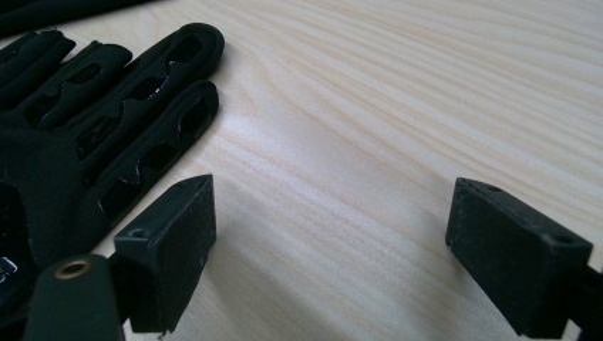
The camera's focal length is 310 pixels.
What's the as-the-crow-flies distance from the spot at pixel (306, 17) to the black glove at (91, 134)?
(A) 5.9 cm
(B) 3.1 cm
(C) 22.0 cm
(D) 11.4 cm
(D)
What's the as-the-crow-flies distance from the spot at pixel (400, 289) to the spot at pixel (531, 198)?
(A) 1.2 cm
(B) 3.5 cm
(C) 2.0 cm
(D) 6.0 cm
(D)
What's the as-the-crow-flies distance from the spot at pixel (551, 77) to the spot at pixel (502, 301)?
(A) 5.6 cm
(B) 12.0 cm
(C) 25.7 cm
(B)
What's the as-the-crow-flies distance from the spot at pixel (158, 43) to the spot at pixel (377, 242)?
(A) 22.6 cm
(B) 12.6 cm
(B)
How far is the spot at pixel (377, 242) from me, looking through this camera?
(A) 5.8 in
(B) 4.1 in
(B)
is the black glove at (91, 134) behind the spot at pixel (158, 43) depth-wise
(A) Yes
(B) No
(B)
